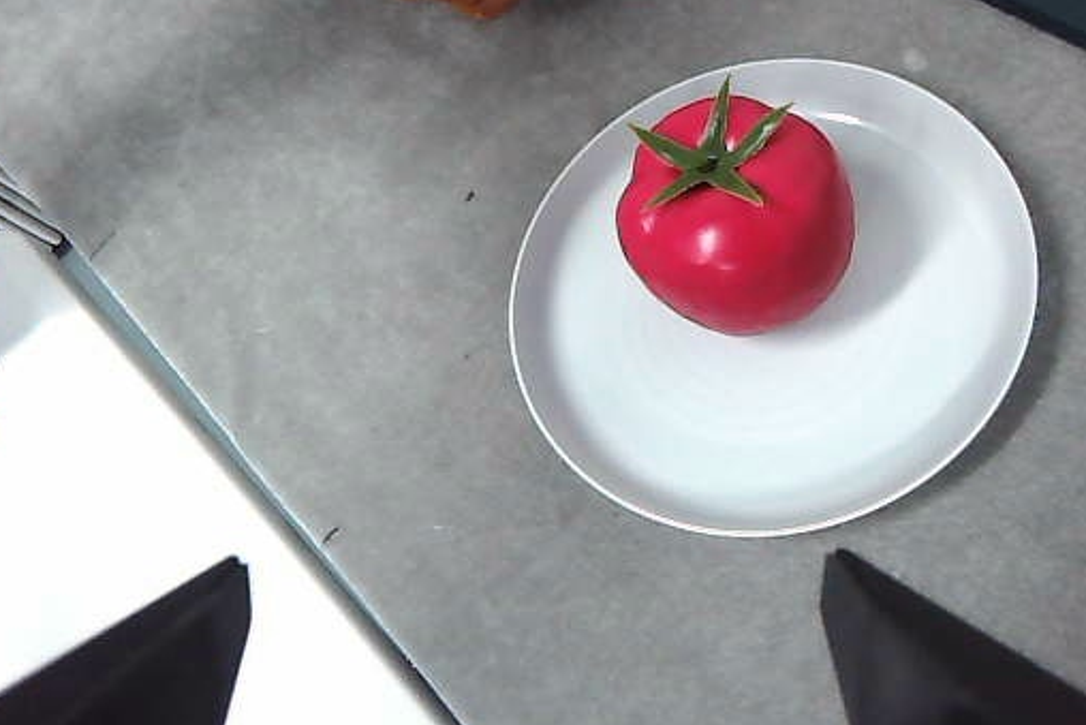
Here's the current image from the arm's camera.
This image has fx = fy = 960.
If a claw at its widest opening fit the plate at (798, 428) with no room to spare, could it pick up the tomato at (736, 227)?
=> Yes
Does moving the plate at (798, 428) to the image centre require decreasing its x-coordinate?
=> Yes
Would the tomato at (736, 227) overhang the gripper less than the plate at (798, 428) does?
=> Yes
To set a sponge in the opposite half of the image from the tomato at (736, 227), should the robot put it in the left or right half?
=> Left
